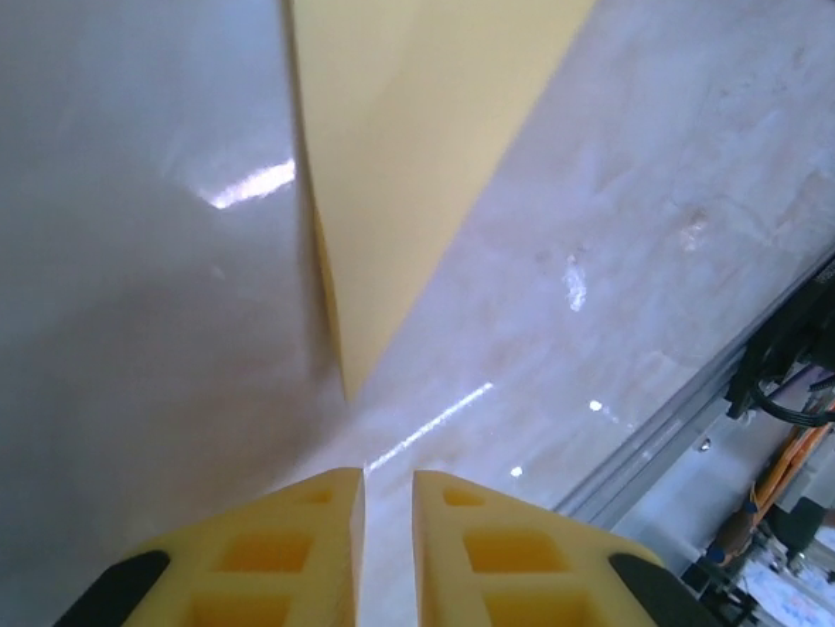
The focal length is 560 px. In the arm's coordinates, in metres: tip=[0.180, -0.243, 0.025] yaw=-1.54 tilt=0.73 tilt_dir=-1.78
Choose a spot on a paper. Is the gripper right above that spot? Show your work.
Paper: at (409, 118)
Where the gripper would land: (339, 444)
Error right in the image: about 0.015 m
Error up in the image: about 0.058 m
Image right, in the arm's axes = (cos(yaw), sin(yaw)) = (cos(-1.54), sin(-1.54)) = (0.031, -1.000)
Image up, in the arm's axes = (-sin(yaw), cos(yaw)) = (1.000, 0.031)
Move = error right * image right + error up * image up = 0.015 * (0.031, -1.000) + 0.058 * (1.000, 0.031) = (0.058, -0.013) m
Target = tip + move = (0.180, -0.243) + (0.058, -0.013) = (0.238, -0.256) m
Length of the move = sqrt(0.058^2 + (-0.013)^2) = 0.059 m
Lined up (within 0.02 m)? 0.059 >= 0.02, so no
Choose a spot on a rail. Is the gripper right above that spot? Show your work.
Rail: at (706, 416)
Where the gripper would land: (339, 444)
Error right in the image: about 0.245 m
Error up in the image: about -0.159 m (measured parallel to the ground, though from here the point appears above the landing spot)
Image right, in the arm's axes = (cos(yaw), sin(yaw)) = (cos(-1.54), sin(-1.54)) = (0.031, -1.000)
Image up, in the arm's axes = (-sin(yaw), cos(yaw)) = (1.000, 0.031)
Move = error right * image right + error up * image up = 0.245 * (0.031, -1.000) + (-0.159) * (1.000, 0.031) = (-0.151, -0.250) m
Target = tip + move = (0.180, -0.243) + (-0.151, -0.250) = (0.029, -0.493) m
Length of the move = sqrt((-0.151)^2 + (-0.250)^2) = 0.292 m
Lined up (within 0.02 m)? 0.292 >= 0.02, so no
